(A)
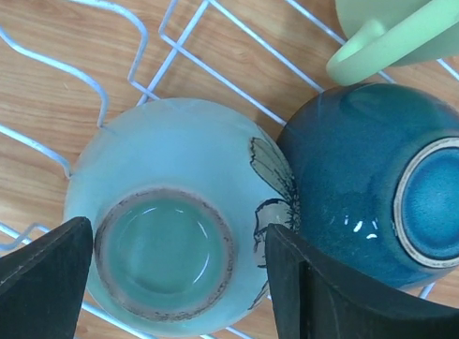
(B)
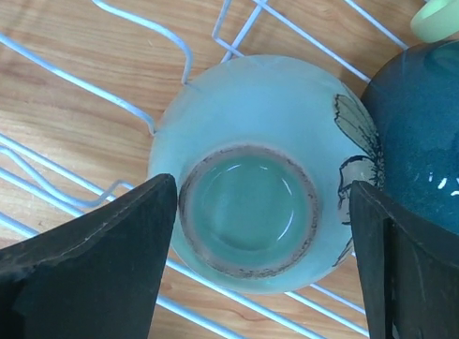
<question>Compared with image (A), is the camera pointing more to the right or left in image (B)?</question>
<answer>Left.</answer>
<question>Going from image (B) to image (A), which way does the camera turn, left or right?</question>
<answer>Right.</answer>
